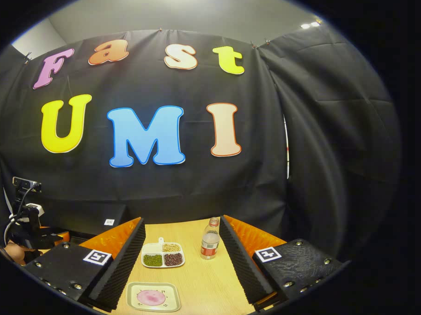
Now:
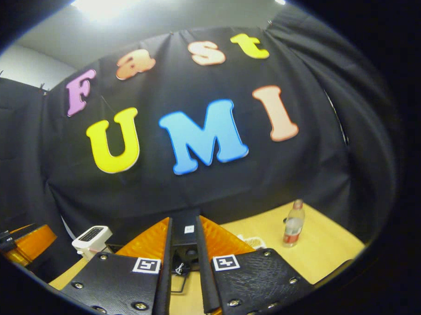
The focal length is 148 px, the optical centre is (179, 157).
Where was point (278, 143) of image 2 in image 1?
[217, 159]
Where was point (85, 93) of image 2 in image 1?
[55, 70]
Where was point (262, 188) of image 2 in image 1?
[190, 197]
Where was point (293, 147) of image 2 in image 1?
[231, 166]
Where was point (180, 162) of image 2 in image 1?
[118, 156]
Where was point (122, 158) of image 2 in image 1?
[65, 140]
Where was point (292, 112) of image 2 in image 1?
[241, 133]
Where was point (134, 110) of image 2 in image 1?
[89, 97]
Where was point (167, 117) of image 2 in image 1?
[116, 110]
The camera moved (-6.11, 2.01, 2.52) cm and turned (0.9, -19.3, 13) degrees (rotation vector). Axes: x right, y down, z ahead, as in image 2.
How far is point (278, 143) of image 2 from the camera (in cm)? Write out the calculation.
Same point in image 1: (217, 159)
Lens distortion: too large to triangulate
Estimated depth ≈ 55.8 cm
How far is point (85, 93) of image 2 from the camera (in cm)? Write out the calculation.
Same point in image 1: (55, 70)
Lens distortion: too large to triangulate
Estimated depth ≈ 64.6 cm
